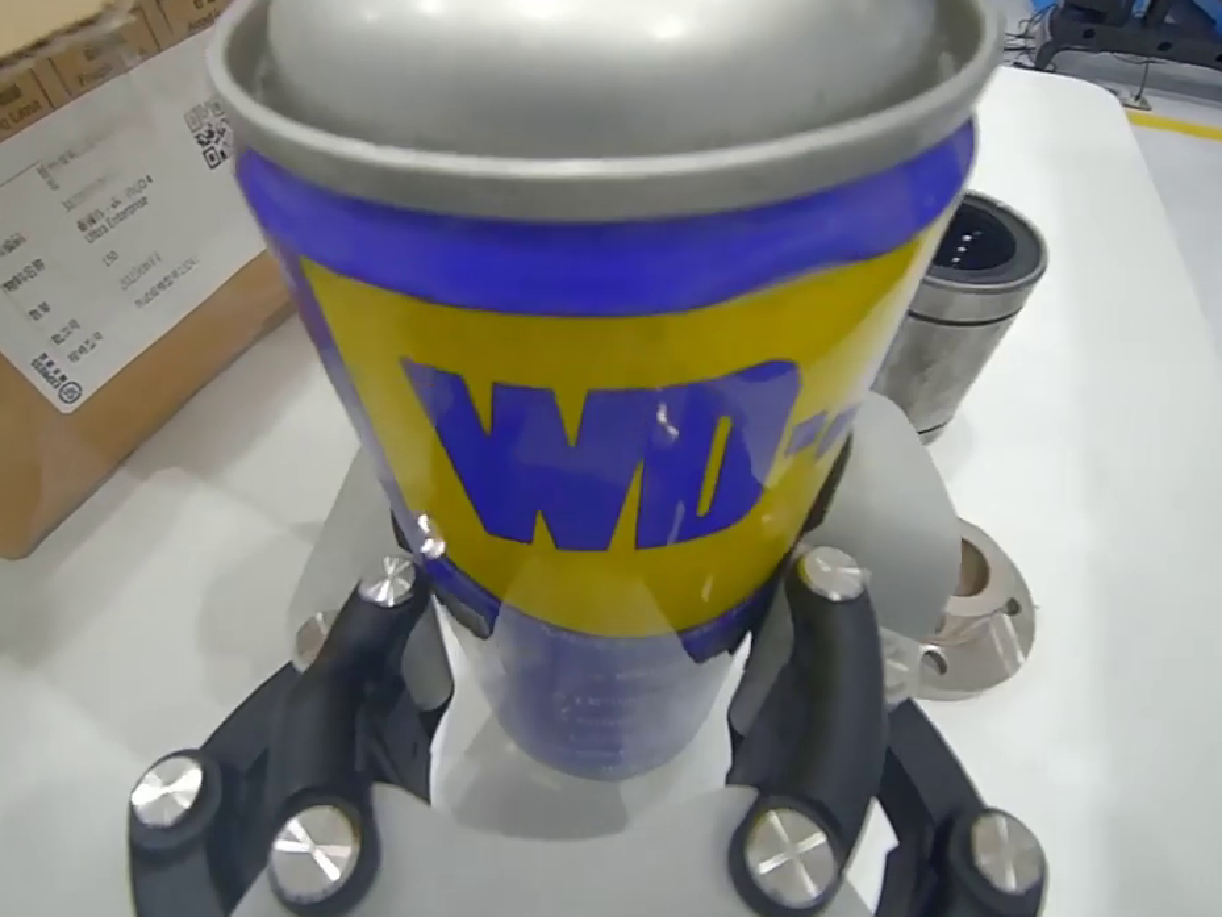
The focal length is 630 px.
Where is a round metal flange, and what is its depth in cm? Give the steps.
Position in the image: (980, 642)
Opposite edges: (962, 698), (1004, 554)
Size in the image = √((1004 − 962)² + (698 − 554)²) = 150 px
True size ≈ 3.9 cm
Distance = focal length × true size / size in the image = 630 × 3.9 / 150 = 16.4 cm
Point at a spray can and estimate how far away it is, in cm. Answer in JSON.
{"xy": [600, 112], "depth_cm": 4.0}
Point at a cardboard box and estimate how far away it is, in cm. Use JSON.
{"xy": [9, 242], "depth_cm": 16.6}
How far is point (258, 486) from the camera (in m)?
0.213
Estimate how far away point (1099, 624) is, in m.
0.168
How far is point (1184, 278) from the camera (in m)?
0.258
